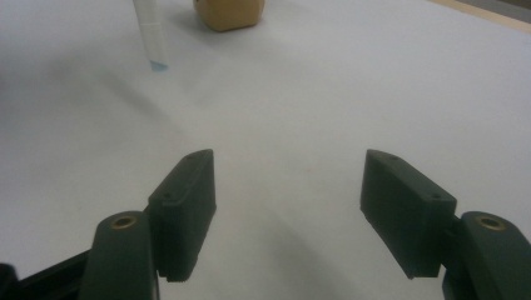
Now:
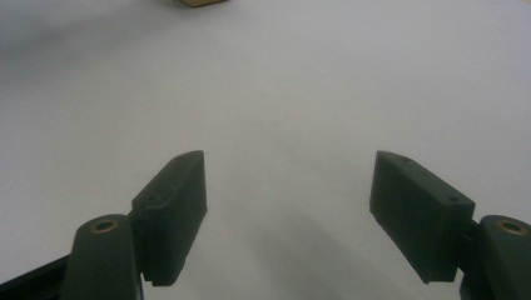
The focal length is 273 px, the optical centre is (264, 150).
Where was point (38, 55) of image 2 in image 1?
[62, 79]
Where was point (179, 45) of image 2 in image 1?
[206, 75]
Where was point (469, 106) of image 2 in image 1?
[508, 161]
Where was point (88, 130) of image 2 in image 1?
[113, 168]
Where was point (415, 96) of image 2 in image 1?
[451, 146]
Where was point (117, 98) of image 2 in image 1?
[142, 132]
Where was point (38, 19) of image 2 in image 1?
[62, 38]
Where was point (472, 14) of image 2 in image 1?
[504, 54]
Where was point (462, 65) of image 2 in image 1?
[498, 112]
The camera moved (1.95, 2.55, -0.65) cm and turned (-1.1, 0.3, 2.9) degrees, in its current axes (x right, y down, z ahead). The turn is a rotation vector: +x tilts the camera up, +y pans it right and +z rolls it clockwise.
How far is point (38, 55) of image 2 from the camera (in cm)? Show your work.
Same point in image 1: (62, 79)
Lens distortion: small
Corrected for the turn = (62, 79) rotated by (1.1, -0.3, -2.9) degrees = (55, 84)
Disparity in y = 84 − 55 = 29 px
Pixels from centre = 84 − 150 = -66 px
Depth = (focal length × move down − pixels from centre × move ahead) / disparity = (273 × 2.55 − (-66) × (-0.65)) / 29 = (696.15 − 42.9) / 29 = 653.25 / 29 = 22.5 cm
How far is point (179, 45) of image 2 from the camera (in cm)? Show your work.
Same point in image 1: (206, 75)
Lens distortion: small
Corrected for the turn = (206, 75) rotated by (1.1, -0.3, -2.9) degrees = (200, 72)
Disparity in y = 72 − 45 = 27 px
Pixels from centre = 72 − 150 = -78 px
Depth = (focal length × move down − pixels from centre × move ahead) / disparity = (273 × 2.55 − (-78) × (-0.65)) / 27 = (696.15 − 50.7) / 27 = 645.45 / 27 = 23.9 cm
